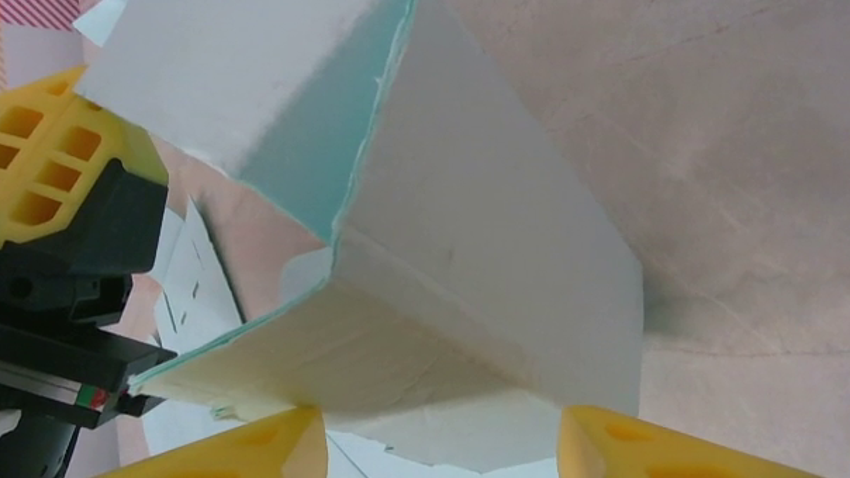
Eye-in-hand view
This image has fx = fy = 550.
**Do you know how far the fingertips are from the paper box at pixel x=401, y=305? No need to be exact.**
3 cm

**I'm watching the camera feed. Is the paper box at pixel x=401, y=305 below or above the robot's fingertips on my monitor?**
above

